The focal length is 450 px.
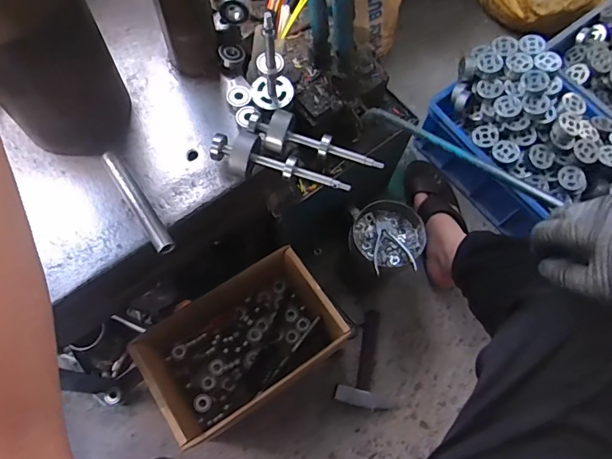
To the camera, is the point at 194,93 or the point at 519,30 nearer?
the point at 194,93

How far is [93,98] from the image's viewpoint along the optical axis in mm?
471

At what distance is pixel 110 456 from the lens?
0.822 meters

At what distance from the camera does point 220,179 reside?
54.1 cm

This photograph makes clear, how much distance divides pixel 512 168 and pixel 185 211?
0.739 meters

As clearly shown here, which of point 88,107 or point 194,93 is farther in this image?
point 194,93

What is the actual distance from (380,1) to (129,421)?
1059mm

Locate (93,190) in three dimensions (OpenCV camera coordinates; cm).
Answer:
(-25.2, -4.5, 52.9)

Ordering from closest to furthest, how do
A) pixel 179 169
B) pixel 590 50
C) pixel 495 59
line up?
pixel 179 169 → pixel 495 59 → pixel 590 50

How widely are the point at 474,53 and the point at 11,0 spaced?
896mm

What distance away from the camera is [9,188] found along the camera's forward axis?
0.259m

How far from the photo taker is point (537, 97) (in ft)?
3.065

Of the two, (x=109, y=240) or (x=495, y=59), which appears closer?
(x=109, y=240)

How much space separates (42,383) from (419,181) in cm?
91.7

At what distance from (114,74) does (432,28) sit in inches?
37.33

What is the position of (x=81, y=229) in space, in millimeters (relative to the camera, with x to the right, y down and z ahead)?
(-258, 1, 510)

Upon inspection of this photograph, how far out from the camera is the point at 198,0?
516 millimetres

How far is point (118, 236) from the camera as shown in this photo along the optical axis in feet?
1.670

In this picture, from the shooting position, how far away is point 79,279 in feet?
1.587

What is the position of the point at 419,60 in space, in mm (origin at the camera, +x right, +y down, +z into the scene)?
(299, -445, 1214)

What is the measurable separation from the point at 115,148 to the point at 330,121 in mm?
331

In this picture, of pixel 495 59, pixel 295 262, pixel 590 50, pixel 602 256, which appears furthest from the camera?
pixel 590 50

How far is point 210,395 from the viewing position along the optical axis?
0.819 meters
